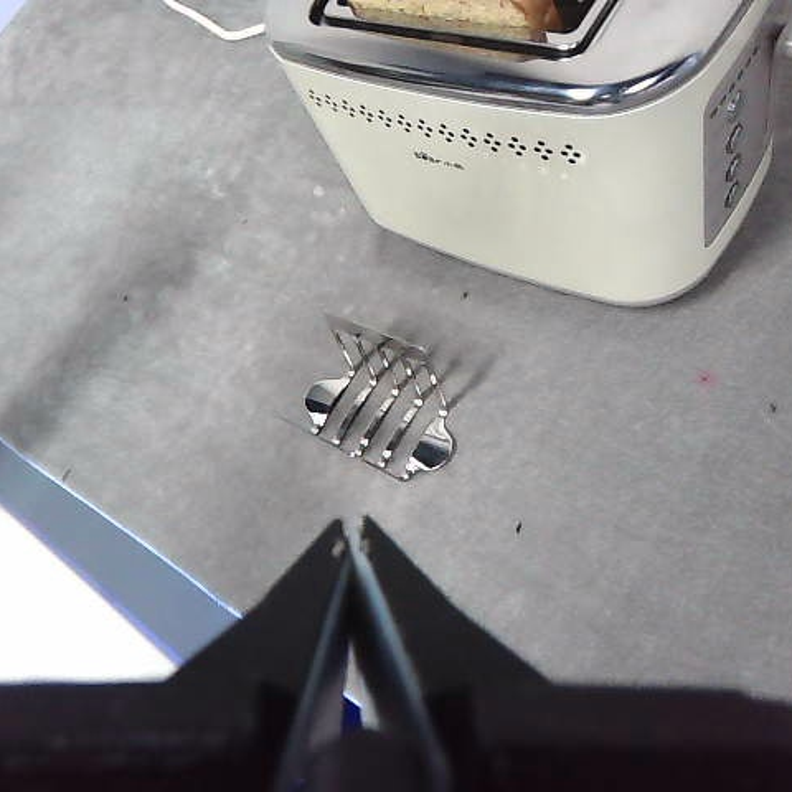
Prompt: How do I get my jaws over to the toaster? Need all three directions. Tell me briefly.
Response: It's 10.5 centimeters right, 5.0 centimeters up and 24.8 centimeters forward.

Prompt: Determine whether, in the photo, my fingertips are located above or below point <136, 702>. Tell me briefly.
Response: In the photo, the fingertips are above point <136, 702>.

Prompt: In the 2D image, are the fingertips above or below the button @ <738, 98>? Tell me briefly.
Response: The fingertips appear below the button @ <738, 98> in the 2D image.

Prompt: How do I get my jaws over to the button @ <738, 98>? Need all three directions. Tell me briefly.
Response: It's 17.5 centimeters right, 7.4 centimeters up and 26.1 centimeters forward.

